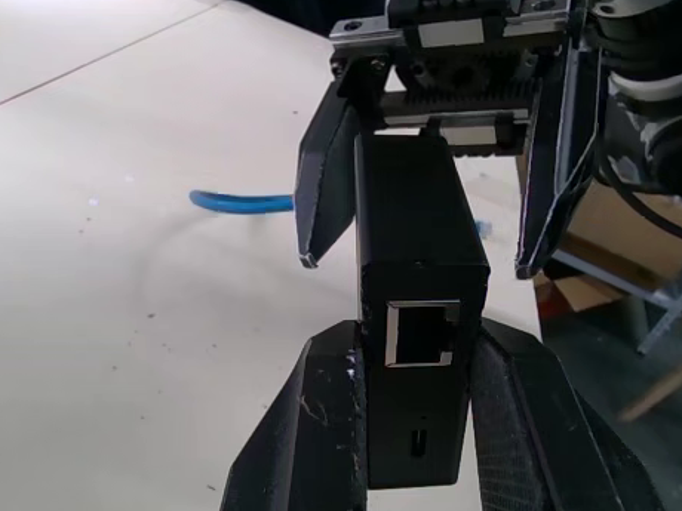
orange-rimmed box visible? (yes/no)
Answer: no
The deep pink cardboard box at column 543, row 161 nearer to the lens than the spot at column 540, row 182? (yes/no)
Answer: deep pink cardboard box not found
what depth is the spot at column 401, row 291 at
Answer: 88 mm
